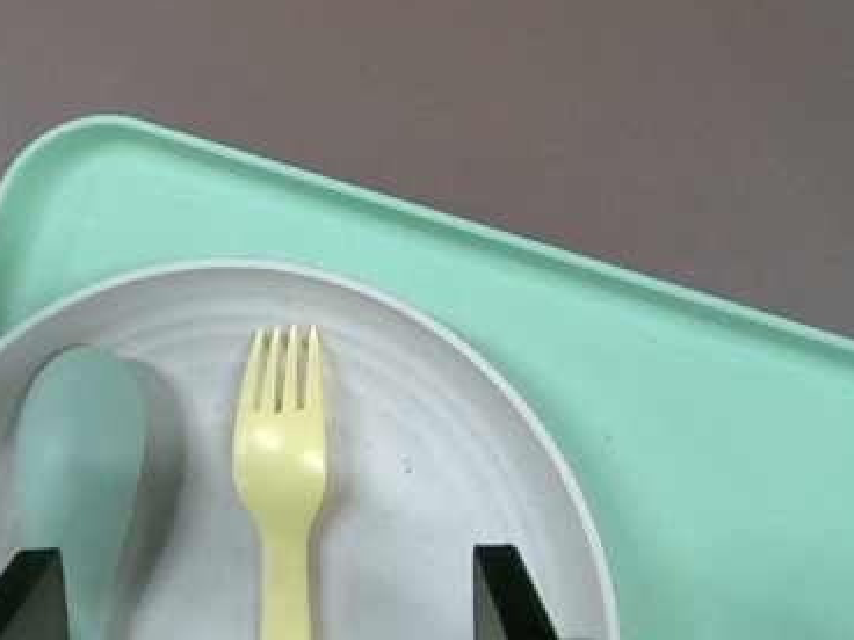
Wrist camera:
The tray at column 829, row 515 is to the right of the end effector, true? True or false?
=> True
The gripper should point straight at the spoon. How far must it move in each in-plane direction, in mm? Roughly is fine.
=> Roughly 52 mm left and 8 mm up.
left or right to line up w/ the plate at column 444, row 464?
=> Right, no doubt.
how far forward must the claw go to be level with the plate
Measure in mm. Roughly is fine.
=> Approx. 82 mm.
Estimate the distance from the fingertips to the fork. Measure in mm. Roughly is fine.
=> 75 mm in a straight line.
